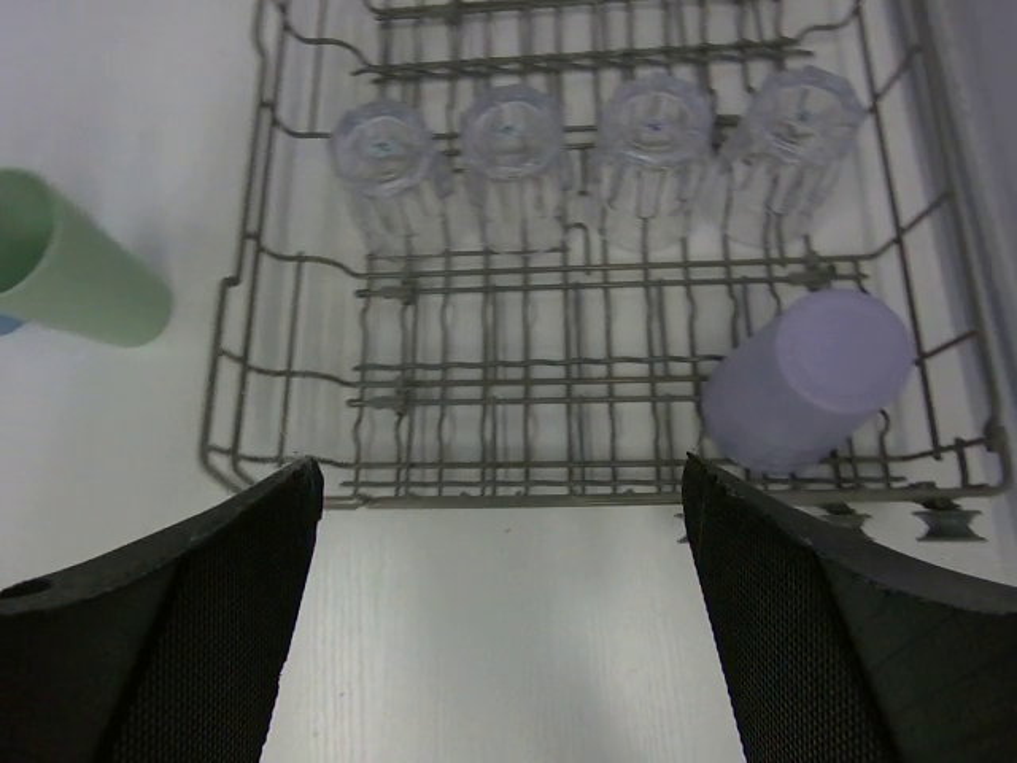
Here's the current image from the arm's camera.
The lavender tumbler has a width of 6.6 cm.
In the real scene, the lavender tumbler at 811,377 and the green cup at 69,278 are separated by 41.4 cm, point to point.
